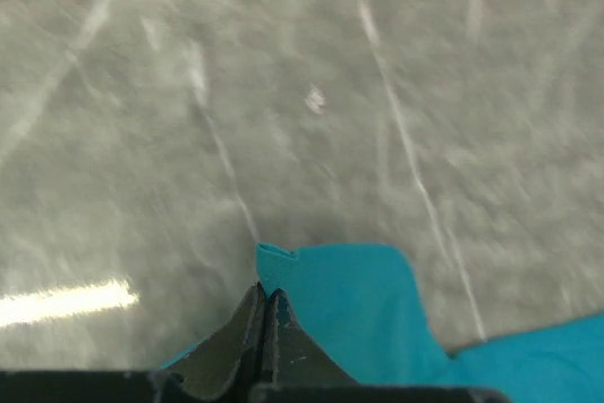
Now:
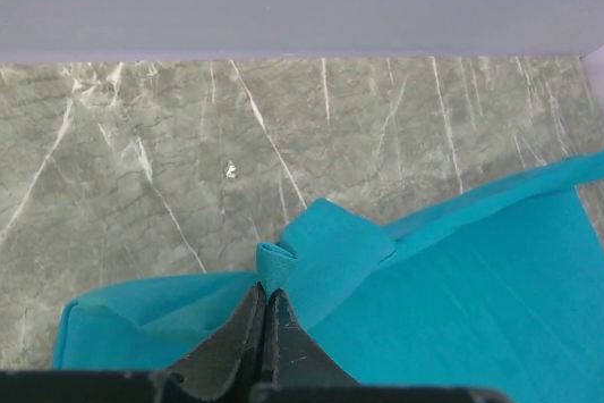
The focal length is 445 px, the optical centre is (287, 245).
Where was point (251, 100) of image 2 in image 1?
[364, 4]
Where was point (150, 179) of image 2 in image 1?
[201, 102]
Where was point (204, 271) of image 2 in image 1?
[255, 238]
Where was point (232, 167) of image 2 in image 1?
[321, 98]
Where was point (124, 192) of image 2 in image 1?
[164, 116]
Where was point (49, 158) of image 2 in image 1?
[74, 60]
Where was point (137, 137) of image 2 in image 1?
[194, 43]
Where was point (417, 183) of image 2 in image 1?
[590, 152]
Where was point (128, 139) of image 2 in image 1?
[182, 43]
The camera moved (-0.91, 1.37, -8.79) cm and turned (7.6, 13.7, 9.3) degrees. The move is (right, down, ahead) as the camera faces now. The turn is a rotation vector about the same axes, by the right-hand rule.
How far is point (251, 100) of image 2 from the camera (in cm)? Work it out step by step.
Match in image 1: (364, 4)
Lens distortion: small
With the camera's turn undone = (364, 4) rotated by (-7.6, -13.7, -9.3) degrees = (223, 76)
Parallax in x = 223 - 251 = -28 px
Pixels from centre = 223 - 287 = -64 px
Depth = (focal length * move right - pixels from centre * move ahead) / parallax = (445 * (-0.91) - (-64) * (-8.79)) / (-28) = (-404.95 - 562.56) / (-28) = -967.51 / (-28) = 34.6 cm
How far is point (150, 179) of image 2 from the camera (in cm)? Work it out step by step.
Match in image 1: (201, 102)
Lens distortion: small
With the camera's turn undone = (201, 102) rotated by (-7.6, -13.7, -9.3) degrees = (69, 181)
Parallax in x = 69 - 150 = -81 px
Pixels from centre = 69 - 287 = -218 px
Depth = (focal length * move right - pixels from centre * move ahead) / parallax = (445 * (-0.91) - (-218) * (-8.79)) / (-81) = (-404.95 - 1916.22) / (-81) = -2321.17 / (-81) = 28.7 cm
